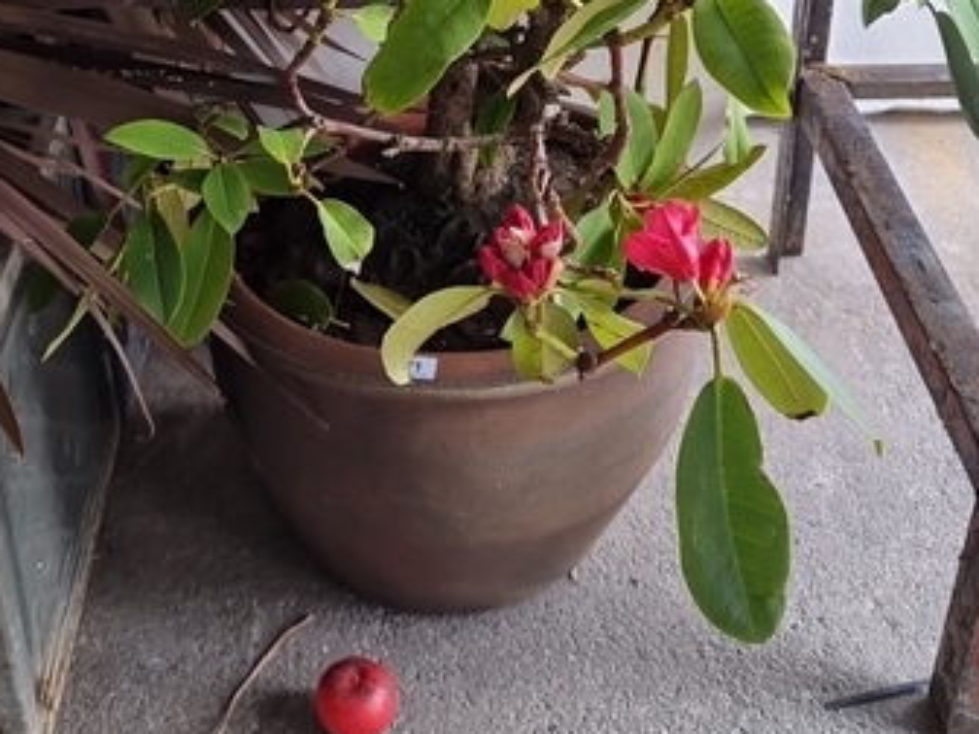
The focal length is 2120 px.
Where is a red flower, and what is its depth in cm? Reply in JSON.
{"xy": [683, 251], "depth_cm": 136.2}
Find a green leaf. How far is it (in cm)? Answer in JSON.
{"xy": [729, 517], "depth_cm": 136.6}
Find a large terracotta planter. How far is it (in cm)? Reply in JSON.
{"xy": [447, 458], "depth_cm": 183.7}
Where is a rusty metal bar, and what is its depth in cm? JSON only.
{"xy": [907, 269], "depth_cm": 203.3}
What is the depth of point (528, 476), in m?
1.862
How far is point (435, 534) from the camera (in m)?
1.898
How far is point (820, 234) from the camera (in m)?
2.665
